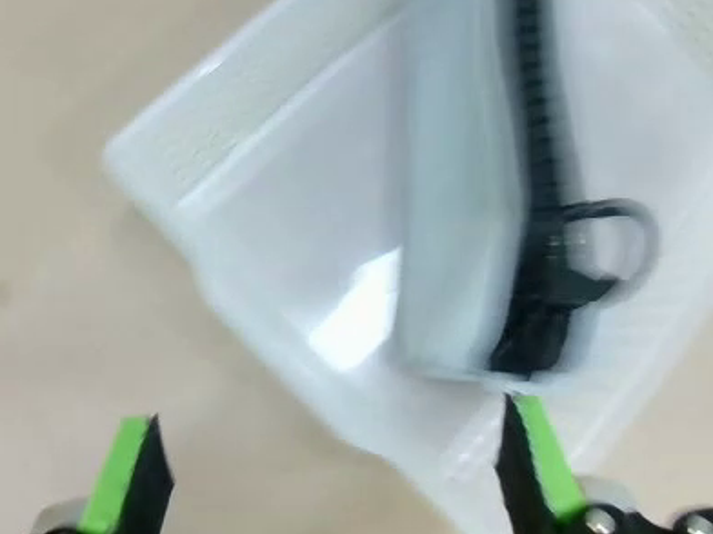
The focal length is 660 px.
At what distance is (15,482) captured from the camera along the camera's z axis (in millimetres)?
280

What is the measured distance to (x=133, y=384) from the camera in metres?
0.29

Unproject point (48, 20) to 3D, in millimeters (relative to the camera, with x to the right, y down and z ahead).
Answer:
(-169, -136, 319)

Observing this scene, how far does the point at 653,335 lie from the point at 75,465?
10.49 inches

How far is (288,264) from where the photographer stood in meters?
0.31

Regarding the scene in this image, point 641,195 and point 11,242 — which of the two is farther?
point 641,195

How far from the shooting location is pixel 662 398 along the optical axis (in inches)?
12.51

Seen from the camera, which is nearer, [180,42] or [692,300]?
[692,300]

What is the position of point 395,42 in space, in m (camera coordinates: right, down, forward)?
(0.022, -0.116, 0.330)

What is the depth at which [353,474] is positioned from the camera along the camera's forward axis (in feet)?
0.98

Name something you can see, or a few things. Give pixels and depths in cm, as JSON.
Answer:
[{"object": "basket", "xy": [226, 177], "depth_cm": 31.1}]

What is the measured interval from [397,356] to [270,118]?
0.13 meters

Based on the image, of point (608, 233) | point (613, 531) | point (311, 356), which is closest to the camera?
point (613, 531)

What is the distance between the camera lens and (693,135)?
0.34 m

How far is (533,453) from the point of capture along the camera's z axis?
120 millimetres

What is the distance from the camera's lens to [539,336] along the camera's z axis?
9.55 inches

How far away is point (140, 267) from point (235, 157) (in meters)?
0.07

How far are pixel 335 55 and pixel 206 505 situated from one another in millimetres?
228
